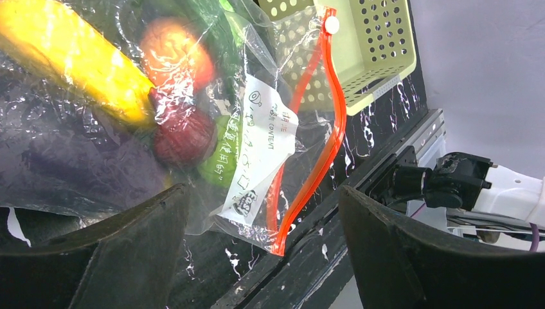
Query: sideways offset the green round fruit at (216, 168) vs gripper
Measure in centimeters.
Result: I'd say 3.6 centimeters left.
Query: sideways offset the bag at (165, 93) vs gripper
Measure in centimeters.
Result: I'd say 7.1 centimeters left.
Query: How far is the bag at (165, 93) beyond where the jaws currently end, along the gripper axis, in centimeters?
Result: Something like 8.1 centimeters.
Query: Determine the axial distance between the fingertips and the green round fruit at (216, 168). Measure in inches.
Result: Approximately 1.8 inches.
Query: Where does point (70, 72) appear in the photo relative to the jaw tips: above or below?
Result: Point (70, 72) appears above the jaw tips in the photo.
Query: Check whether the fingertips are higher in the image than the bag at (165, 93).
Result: No.
